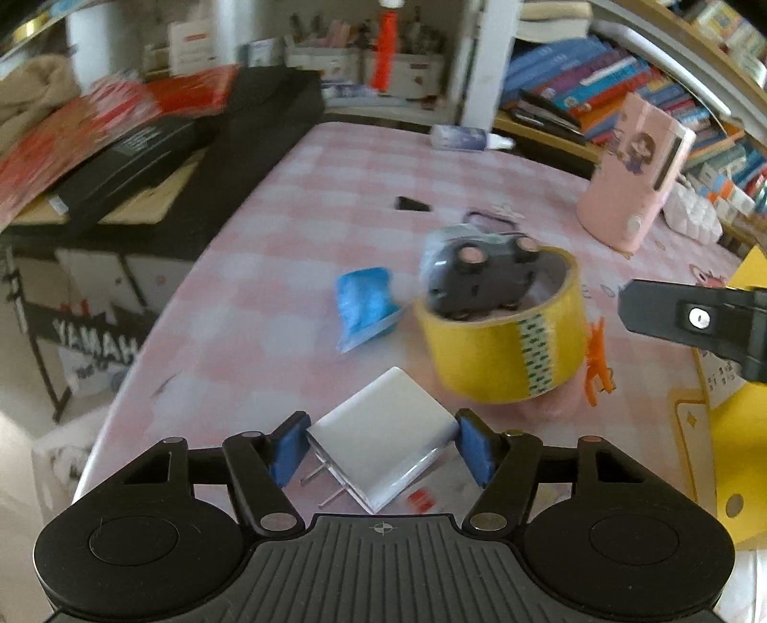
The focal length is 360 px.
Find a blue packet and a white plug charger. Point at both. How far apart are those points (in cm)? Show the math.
Blue packet: pixel (365, 301), depth ≈ 20.1 cm
White plug charger: pixel (384, 443), depth ≈ 12.5 cm
Offset in the image plane ≈ 5.8 cm
Depth offset = 20.1 − 12.5 = 7.6 cm
Total distance = √(offset in the image plane² + depth offset²) = √(5.8² + 7.6²) = 9.6 cm
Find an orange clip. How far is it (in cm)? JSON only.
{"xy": [597, 364], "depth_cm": 17.4}
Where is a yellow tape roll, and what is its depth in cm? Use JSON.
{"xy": [504, 345], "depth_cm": 13.8}
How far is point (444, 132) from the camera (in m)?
0.39
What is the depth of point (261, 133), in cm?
30.9
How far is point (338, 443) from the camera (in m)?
0.12
